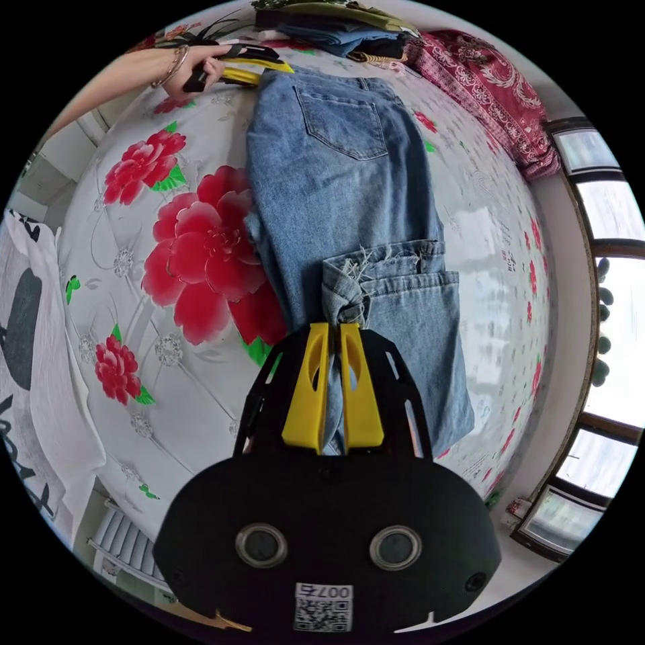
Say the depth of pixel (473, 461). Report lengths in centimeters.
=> Approximately 37.7 cm.
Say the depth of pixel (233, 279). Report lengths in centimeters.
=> Approximately 16.3 cm.
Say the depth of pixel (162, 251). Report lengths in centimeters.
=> Approximately 13.7 cm.
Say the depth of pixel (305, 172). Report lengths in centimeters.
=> Approximately 14.4 cm.
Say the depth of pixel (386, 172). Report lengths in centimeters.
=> Approximately 18.2 cm.
